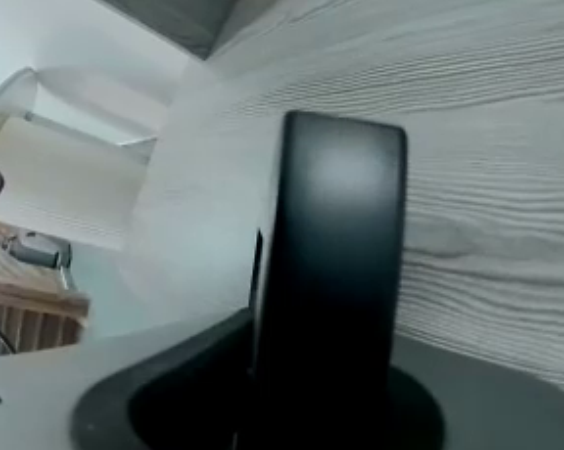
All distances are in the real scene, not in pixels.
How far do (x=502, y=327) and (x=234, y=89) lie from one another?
30.2 centimetres

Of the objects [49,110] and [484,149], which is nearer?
[484,149]

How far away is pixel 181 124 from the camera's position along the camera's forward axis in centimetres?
37.1

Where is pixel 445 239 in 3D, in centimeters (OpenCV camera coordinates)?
(7.3, 0.8, 12.5)

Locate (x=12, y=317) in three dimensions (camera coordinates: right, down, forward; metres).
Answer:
(-2.211, 0.873, 1.937)

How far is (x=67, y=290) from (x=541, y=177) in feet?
10.160

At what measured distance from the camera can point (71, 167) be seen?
2.337 feet

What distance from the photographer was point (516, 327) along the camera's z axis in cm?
9.8

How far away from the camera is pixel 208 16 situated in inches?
13.97

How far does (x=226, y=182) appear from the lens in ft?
0.849

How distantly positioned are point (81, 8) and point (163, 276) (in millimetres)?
647

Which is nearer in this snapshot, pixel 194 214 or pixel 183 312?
pixel 183 312

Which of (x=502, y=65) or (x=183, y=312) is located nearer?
(x=502, y=65)

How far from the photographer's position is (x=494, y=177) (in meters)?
0.114

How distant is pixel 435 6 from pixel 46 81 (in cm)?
146.9

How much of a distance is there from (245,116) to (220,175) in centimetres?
6.1

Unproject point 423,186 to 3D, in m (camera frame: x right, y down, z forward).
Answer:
(0.070, -0.017, 0.137)

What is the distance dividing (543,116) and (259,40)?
280 mm

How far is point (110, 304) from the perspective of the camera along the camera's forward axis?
196.9cm

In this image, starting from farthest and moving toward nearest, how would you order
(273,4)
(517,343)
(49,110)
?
1. (49,110)
2. (273,4)
3. (517,343)

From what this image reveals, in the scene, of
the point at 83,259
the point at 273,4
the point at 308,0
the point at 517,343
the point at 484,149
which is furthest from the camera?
the point at 83,259

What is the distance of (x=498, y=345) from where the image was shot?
0.101 meters

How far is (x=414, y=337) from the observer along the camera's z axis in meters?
0.126
